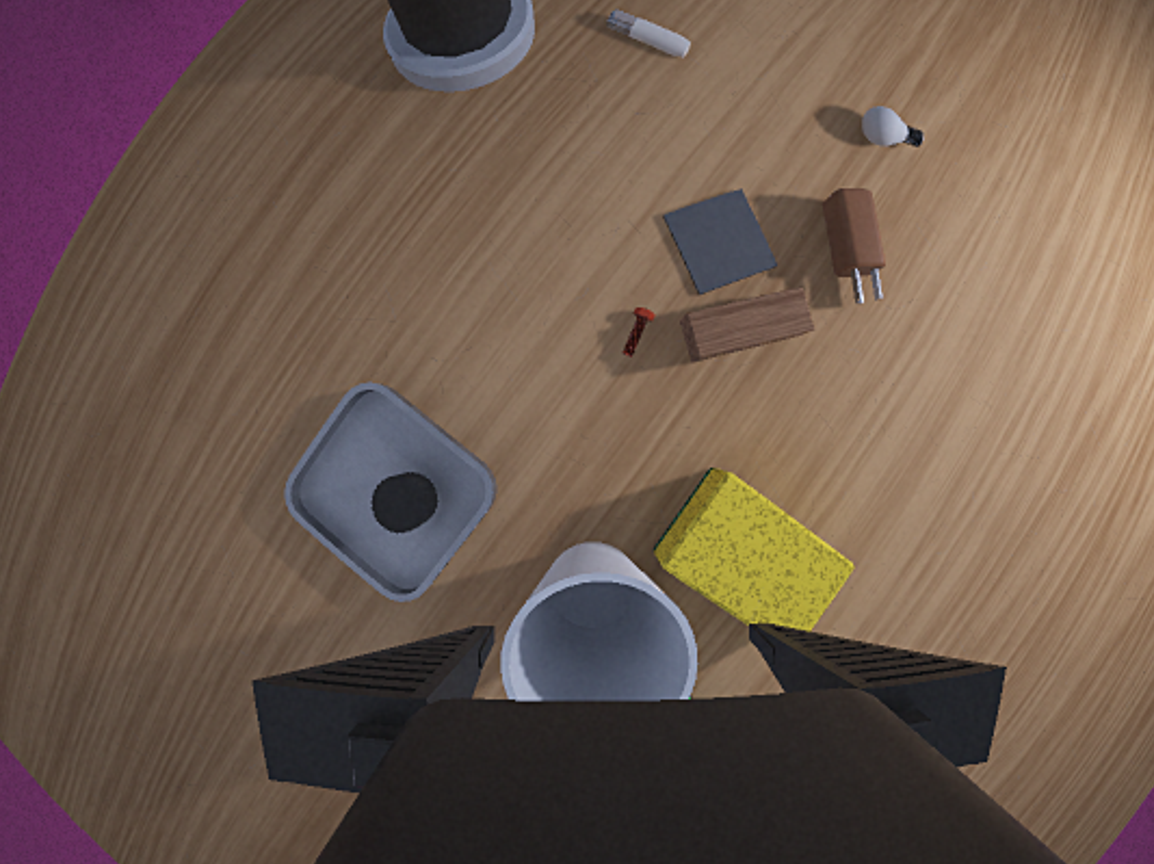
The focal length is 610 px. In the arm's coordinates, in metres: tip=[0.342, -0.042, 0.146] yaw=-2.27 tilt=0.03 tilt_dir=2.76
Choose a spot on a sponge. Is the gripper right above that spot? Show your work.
Sponge: at (750, 555)
Where the gripper would land: (611, 580)
Gap right in the picture ≈ 0.070 m
Gap up in the picture ≈ -0.007 m, ignoring height (the point only appears above the landing spot because of the viewpoint)
Picture right, in the arm's axes = (cos(yaw), sin(yaw)) = (cos(-2.27), sin(-2.27)) = (-0.644, -0.765)
Picture up, in the arm's axes = (-sin(yaw), cos(yaw)) = (0.765, -0.644)
Move = gap right × picture right + gap up × picture up = 0.070 × (-0.644, -0.765) + (-0.007) × (0.765, -0.644) = (-0.050, -0.049) m
Goal = tip + move = (0.342, -0.042) + (-0.050, -0.049) = (0.292, -0.091) m
Distance to move = √((-0.050)² + (-0.049)²) = 0.070 m
Lined up (within 0.02 m)? 0.070 ≥ 0.02, so no
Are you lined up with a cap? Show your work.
Cap: at (403, 501)
Where the gripper would land: (611, 580)
Gap right in the picture ≈ -0.098 m
Gap up in the picture ≈ 0.018 m
Picture right, in the arm's axes = (cos(yaw), sin(yaw)) = (cos(-2.27), sin(-2.27)) = (-0.644, -0.765)
Picture up, in the arm's axes = (-sin(yaw), cos(yaw)) = (0.765, -0.644)
Move = gap right × picture right + gap up × picture up = -0.098 × (-0.644, -0.765) + 0.018 × (0.765, -0.644) = (0.077, 0.063) m
Goal = tip + move = (0.342, -0.042) + (0.077, 0.063) = (0.419, 0.021) m
Distance to move = √(0.077² + 0.063²) = 0.099 m
Lined up (within 0.02 m)? 0.099 ≥ 0.02, so no
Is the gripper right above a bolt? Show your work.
Bolt: at (637, 330)
Where the gripper would land: (611, 580)
Gap right in the picture ≈ 0.019 m
Gap up in the picture ≈ 0.103 m
Picture right, in the arm's axes = (cos(yaw), sin(yaw)) = (cos(-2.27), sin(-2.27)) = (-0.644, -0.765)
Picture up, in the arm's axes = (-sin(yaw), cos(yaw)) = (0.765, -0.644)
Move = gap right × picture right + gap up × picture up = 0.019 × (-0.644, -0.765) + 0.103 × (0.765, -0.644) = (0.067, -0.081) m
Goal = tip + move = (0.342, -0.042) + (0.067, -0.081) = (0.409, -0.123) m
Distance to move = √(0.067² + (-0.081)²) = 0.105 m
Lined up (within 0.02 m)? 0.105 ≥ 0.02, so no
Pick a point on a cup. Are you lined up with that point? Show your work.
Cup: at (598, 635)
Where the gripper would land: (611, 580)
Gap right in the picture ≈ -0.001 m
Gap up in the picture ≈ -0.053 m
Picture right, in the arm's axes = (cos(yaw), sin(yaw)) = (cos(-2.27), sin(-2.27)) = (-0.644, -0.765)
Picture up, in the arm's axes = (-sin(yaw), cos(yaw)) = (0.765, -0.644)
Move = gap right × picture right + gap up × picture up = -0.001 × (-0.644, -0.765) + (-0.053) × (0.765, -0.644) = (-0.040, 0.035) m
Goal = tip + move = (0.342, -0.042) + (-0.040, 0.035) = (0.302, -0.007) m
Distance to move = √((-0.040)² + 0.035²) = 0.053 m
Lined up (within 0.02 m)? 0.053 ≥ 0.02, so no
